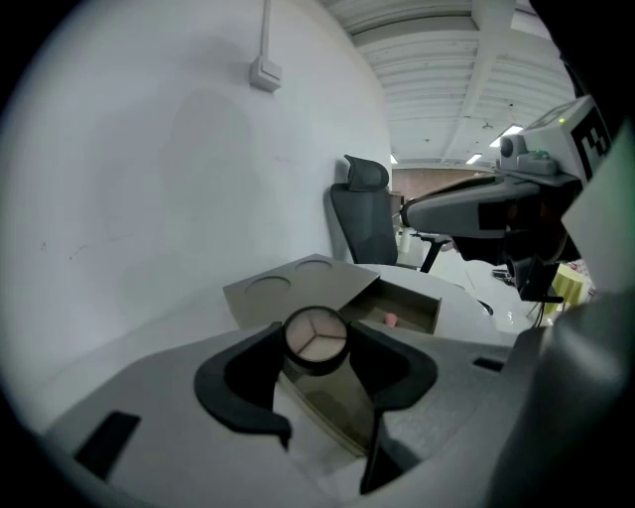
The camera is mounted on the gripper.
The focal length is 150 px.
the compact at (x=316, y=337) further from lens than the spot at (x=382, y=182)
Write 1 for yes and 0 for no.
0
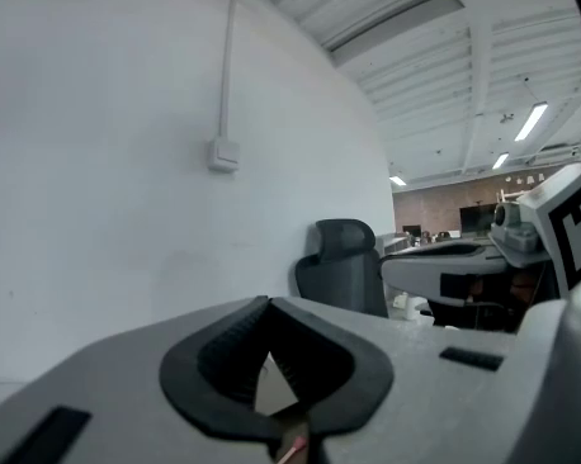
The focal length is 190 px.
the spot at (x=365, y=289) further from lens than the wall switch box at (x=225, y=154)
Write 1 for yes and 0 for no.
1
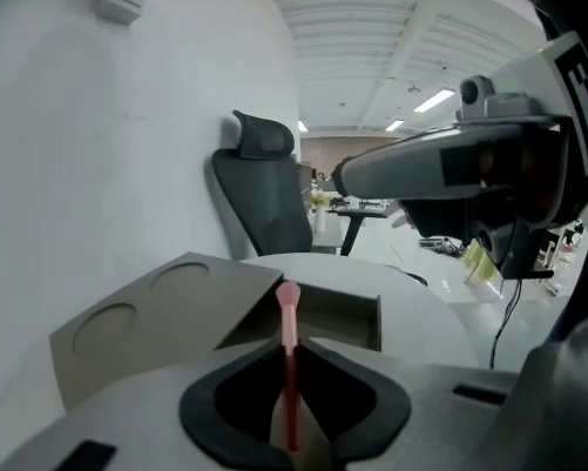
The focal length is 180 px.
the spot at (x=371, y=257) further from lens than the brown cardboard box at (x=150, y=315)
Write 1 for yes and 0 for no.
1
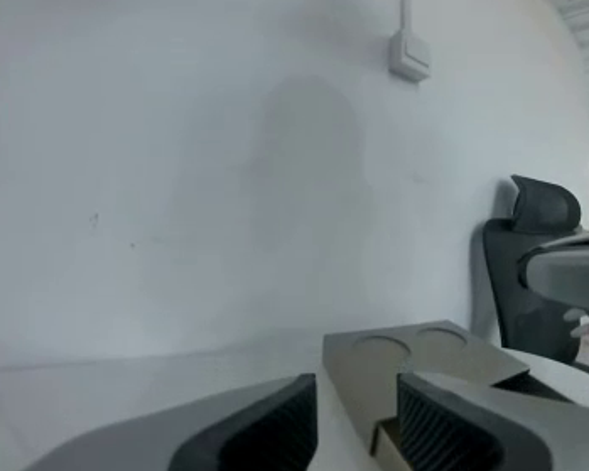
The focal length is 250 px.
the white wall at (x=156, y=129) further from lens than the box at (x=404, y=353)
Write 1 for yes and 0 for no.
1
